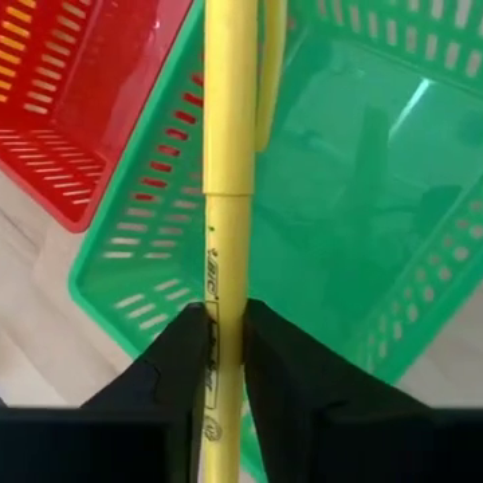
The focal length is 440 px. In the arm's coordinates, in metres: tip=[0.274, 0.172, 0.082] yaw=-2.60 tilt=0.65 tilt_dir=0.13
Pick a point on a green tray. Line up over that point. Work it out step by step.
Green tray: at (439, 120)
Where the gripper would land: (321, 271)
Gap right in the image: about 0.038 m
Gap up in the image: about 0.057 m
Image right, in the arm's axes = (cos(yaw), sin(yaw)) = (cos(-2.60), sin(-2.60)) = (-0.857, -0.516)
Image up, in the arm's axes = (-sin(yaw), cos(yaw)) = (0.516, -0.857)
Move = gap right * image right + gap up * image up = 0.038 * (-0.857, -0.516) + 0.057 * (0.516, -0.857) = (-0.003, -0.068) m
Target = tip + move = (0.274, 0.172) + (-0.003, -0.068) = (0.271, 0.104) m
Distance to move = sqrt((-0.003)^2 + (-0.068)^2) = 0.068 m
Lined up to begin with (within 0.02 m)? 0.068 >= 0.02, so no
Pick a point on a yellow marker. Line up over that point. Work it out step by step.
Yellow marker: at (234, 136)
Where the gripper would land: (321, 271)
Gap right in the image: about 0.012 m (measured in the arm's xy plane; from this camera angle, the point appears left of the landing spot)
Gap up in the image: about 0.042 m
Image right, in the arm's axes = (cos(yaw), sin(yaw)) = (cos(-2.60), sin(-2.60)) = (-0.857, -0.516)
Image up, in the arm's axes = (-sin(yaw), cos(yaw)) = (0.516, -0.857)
Move = gap right * image right + gap up * image up = 0.012 * (-0.857, -0.516) + 0.042 * (0.516, -0.857) = (0.011, -0.042) m
Target = tip + move = (0.274, 0.172) + (0.011, -0.042) = (0.285, 0.130) m
Distance to move = sqrt(0.011^2 + (-0.042)^2) = 0.043 m
Lined up to begin with (within 0.02 m)? 0.043 >= 0.02, so no
